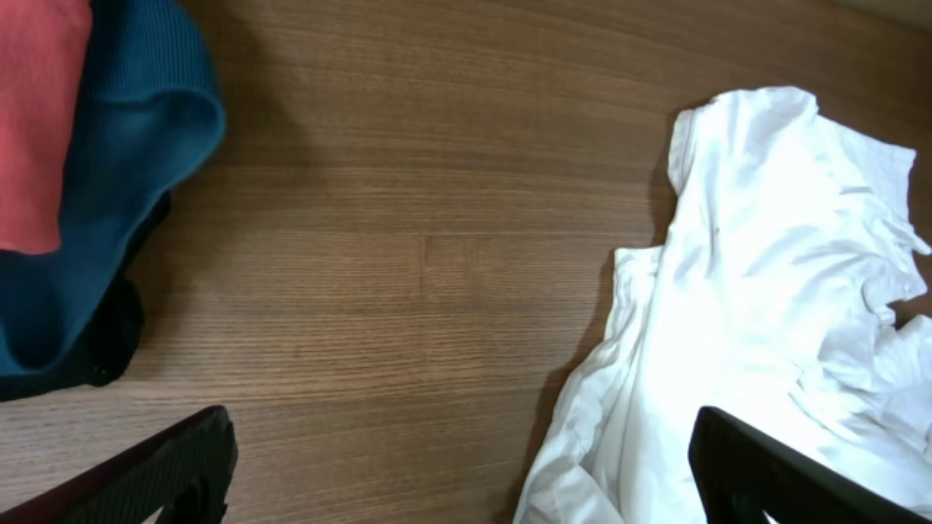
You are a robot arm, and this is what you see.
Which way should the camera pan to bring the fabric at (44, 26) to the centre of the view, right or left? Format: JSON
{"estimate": "left"}

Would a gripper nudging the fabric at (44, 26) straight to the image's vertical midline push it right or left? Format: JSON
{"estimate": "right"}

